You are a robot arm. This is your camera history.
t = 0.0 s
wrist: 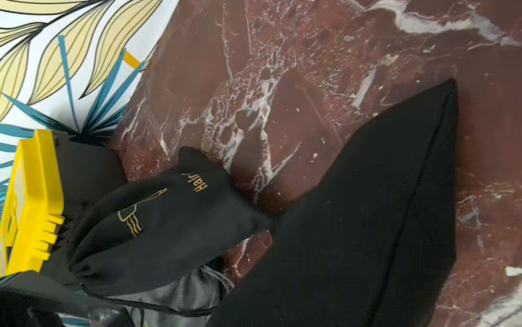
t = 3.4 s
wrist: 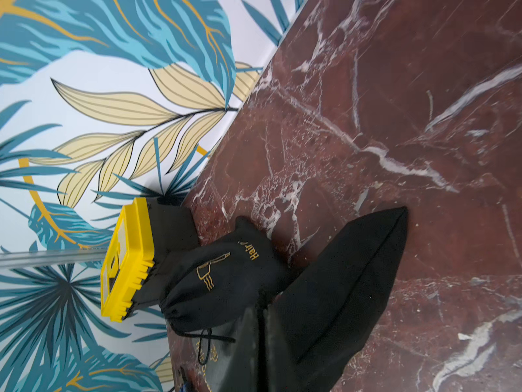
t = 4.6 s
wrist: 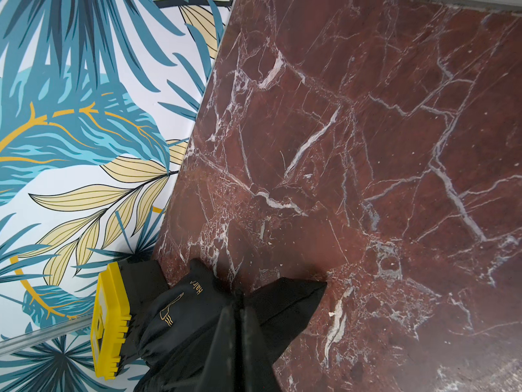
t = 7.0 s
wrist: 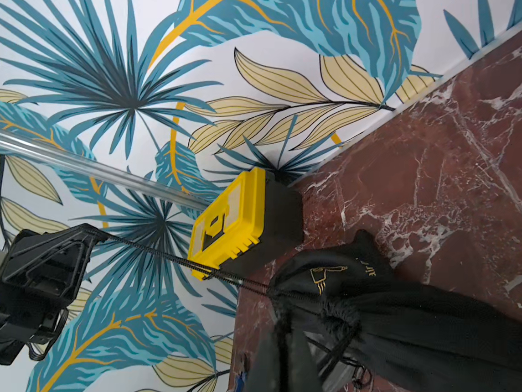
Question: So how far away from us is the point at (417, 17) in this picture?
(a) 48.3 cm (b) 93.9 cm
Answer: a

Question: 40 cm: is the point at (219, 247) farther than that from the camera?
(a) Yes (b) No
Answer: a

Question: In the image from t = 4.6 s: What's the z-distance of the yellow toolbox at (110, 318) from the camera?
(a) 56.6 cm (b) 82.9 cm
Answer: a

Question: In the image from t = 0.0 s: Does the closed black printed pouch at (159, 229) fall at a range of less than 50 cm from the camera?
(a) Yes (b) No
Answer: a

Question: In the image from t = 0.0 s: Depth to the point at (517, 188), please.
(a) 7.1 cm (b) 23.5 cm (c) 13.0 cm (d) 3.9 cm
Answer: b

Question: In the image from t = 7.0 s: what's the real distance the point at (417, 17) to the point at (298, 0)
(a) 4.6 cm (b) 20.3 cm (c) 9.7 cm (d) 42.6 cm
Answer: b

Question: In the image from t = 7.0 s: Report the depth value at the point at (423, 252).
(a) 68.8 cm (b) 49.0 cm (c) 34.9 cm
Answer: b

